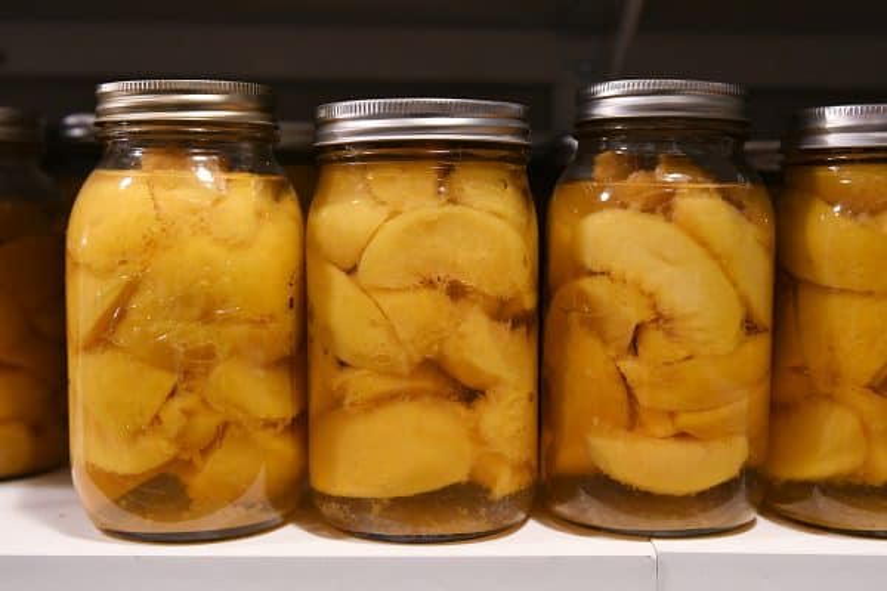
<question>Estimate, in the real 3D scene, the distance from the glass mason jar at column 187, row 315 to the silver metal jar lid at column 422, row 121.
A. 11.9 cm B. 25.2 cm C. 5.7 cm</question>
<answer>A.</answer>
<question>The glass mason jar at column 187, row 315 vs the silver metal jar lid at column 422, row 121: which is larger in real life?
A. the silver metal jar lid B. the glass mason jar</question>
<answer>B.</answer>
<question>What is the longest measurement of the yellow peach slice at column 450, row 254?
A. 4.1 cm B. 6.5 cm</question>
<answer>B.</answer>
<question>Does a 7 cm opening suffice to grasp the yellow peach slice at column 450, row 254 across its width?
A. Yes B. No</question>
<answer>A.</answer>
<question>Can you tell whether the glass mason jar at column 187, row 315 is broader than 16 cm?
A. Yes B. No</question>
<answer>B.</answer>
